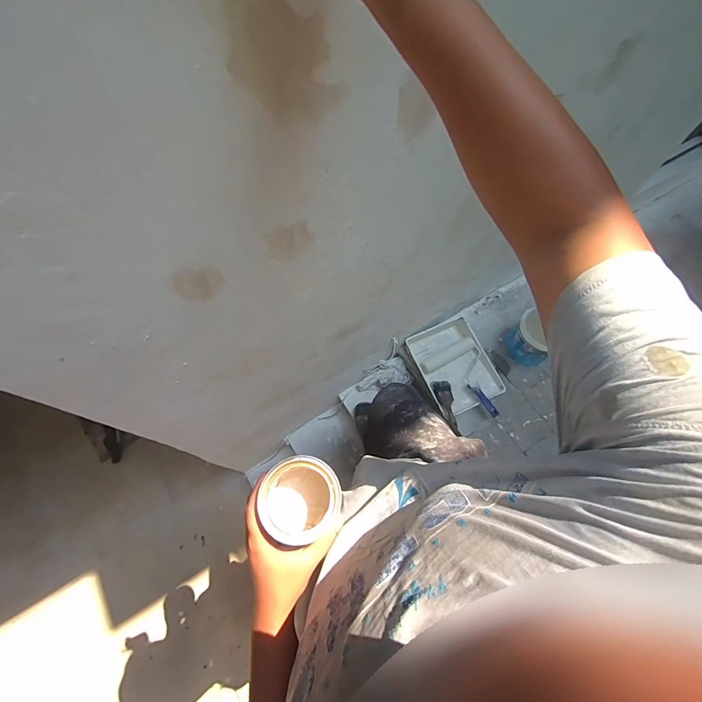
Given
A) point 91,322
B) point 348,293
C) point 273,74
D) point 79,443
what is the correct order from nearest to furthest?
point 273,74, point 91,322, point 348,293, point 79,443

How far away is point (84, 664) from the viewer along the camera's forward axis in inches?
58.14

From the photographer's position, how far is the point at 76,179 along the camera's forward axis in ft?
1.148

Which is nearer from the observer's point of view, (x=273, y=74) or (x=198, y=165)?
(x=273, y=74)

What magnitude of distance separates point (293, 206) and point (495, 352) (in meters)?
1.200

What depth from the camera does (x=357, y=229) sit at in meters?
0.659

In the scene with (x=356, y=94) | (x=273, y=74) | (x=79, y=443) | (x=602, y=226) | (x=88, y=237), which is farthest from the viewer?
(x=79, y=443)

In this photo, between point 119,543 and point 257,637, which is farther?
point 119,543

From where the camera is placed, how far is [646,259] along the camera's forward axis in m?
0.275

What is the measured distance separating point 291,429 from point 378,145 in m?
1.235

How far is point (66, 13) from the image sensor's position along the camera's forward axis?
261 millimetres

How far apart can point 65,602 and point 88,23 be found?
85.70 inches

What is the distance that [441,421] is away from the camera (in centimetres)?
83.2

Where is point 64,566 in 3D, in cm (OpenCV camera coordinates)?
(-133.9, 100.7, 160.6)

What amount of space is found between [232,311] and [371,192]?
328 millimetres

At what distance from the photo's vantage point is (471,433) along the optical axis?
1.326 meters

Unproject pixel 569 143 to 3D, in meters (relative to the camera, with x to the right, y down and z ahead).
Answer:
(0.182, -0.173, 0.289)

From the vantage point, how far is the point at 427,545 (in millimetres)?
277

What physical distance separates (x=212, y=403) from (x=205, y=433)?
0.142 meters

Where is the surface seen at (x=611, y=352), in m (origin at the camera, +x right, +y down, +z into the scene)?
(0.190, 0.001, 0.252)

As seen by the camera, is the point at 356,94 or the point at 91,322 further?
the point at 91,322

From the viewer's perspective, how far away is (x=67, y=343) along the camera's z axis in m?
0.506

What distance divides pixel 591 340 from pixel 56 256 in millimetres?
550
